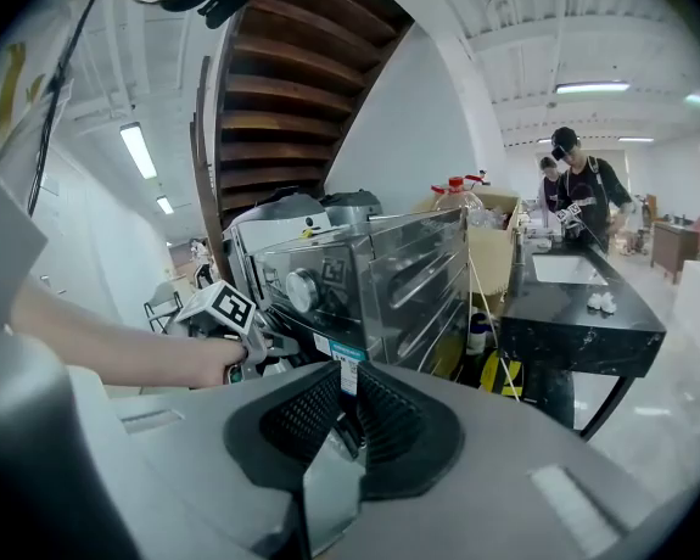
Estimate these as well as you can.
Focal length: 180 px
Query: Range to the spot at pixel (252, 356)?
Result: 21.4 centimetres.
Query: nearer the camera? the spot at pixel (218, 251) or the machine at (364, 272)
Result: The machine at (364, 272).
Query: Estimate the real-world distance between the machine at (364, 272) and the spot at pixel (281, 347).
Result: 18.9 centimetres.
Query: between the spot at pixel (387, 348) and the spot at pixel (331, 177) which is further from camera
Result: The spot at pixel (331, 177).
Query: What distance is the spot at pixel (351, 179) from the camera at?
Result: 169.9 centimetres.
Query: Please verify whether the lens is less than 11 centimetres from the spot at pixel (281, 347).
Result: No.
